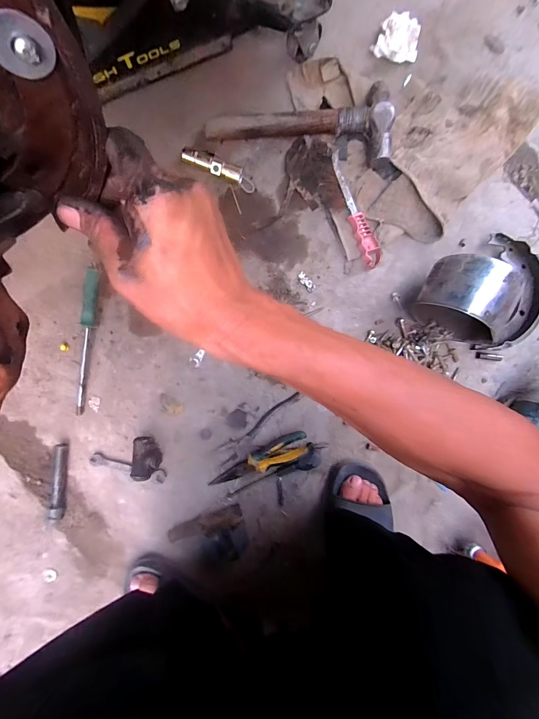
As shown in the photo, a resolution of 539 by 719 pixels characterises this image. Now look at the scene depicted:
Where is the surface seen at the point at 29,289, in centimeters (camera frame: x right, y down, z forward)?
(-40.4, -11.8, 50.9)

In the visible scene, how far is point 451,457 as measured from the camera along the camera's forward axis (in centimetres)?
20.4

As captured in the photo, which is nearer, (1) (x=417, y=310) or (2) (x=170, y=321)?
(2) (x=170, y=321)

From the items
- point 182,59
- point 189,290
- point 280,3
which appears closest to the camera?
point 189,290

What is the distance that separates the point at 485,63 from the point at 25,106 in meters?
0.757

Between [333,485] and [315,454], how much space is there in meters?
0.065

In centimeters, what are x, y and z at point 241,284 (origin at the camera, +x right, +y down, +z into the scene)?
(-1.9, -5.2, 20.9)

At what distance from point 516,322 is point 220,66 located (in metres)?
0.664

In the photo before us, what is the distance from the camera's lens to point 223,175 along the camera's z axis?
501 millimetres

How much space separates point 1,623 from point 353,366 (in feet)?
2.532

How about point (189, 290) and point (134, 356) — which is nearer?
point (189, 290)

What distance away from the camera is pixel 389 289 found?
0.539 m

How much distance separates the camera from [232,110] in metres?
0.519

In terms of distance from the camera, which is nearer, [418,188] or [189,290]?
[189,290]

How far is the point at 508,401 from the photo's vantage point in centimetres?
53.7

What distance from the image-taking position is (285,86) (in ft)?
1.688

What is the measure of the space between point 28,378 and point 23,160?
1.519 feet

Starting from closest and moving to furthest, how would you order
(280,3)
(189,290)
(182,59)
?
(189,290) < (280,3) < (182,59)

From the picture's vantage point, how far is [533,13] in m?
0.543

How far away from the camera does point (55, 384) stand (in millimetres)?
526

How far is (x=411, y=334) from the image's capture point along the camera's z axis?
1.753ft

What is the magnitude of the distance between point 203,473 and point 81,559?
0.265 meters

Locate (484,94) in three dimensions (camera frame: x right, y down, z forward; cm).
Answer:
(35.5, -43.7, 49.8)
